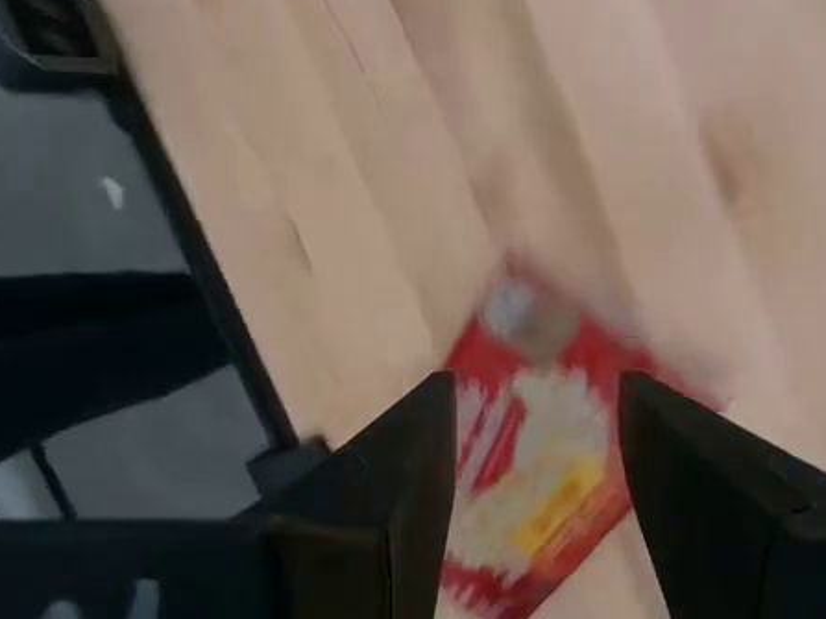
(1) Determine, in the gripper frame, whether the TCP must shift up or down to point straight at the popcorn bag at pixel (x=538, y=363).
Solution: The gripper should go down.
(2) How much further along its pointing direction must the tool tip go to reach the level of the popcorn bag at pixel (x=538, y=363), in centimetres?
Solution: Looks like 13.5 centimeters.
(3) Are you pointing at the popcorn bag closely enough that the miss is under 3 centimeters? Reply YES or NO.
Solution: NO.
